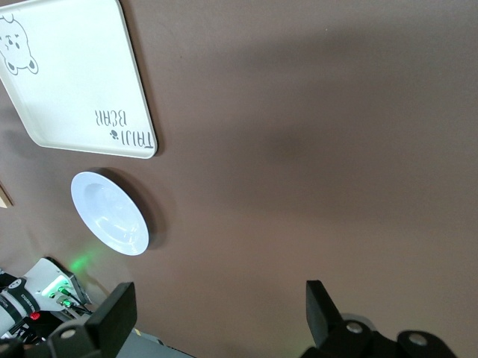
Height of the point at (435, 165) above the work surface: 0.00 metres
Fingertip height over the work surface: 0.26 metres
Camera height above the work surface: 0.35 metres
